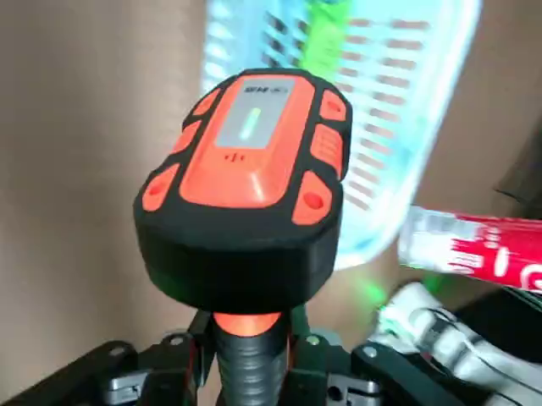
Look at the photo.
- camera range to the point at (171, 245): 0.087 metres
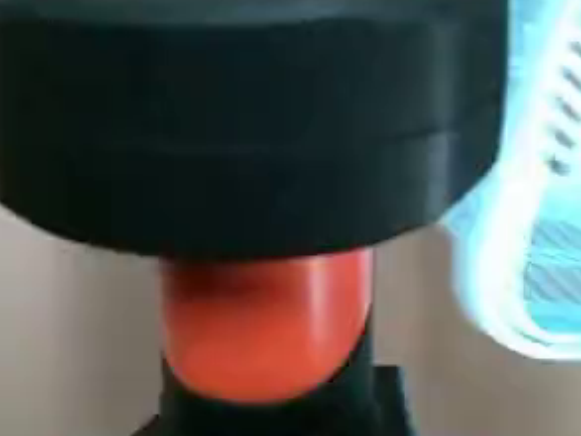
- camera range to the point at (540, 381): 0.641 metres
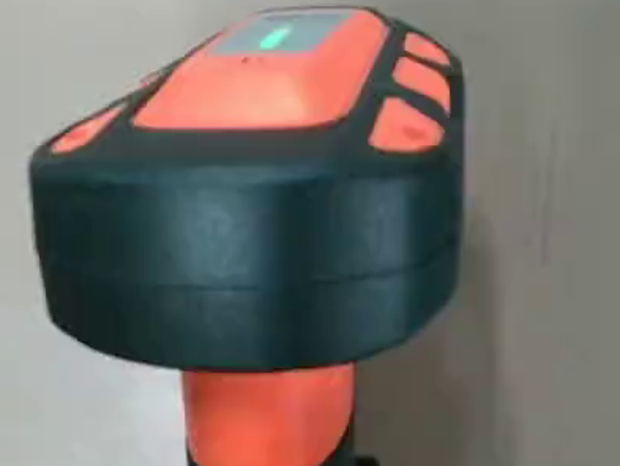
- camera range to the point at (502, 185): 0.201 metres
